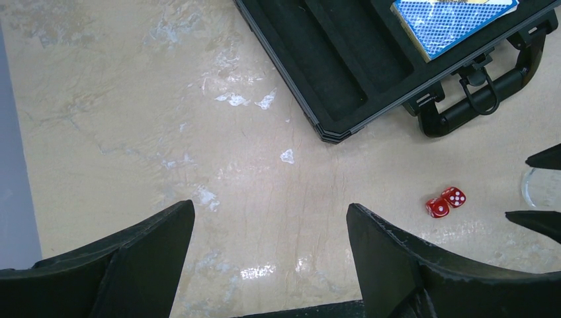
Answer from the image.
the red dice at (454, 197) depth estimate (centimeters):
30.6
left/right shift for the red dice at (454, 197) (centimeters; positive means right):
19.1
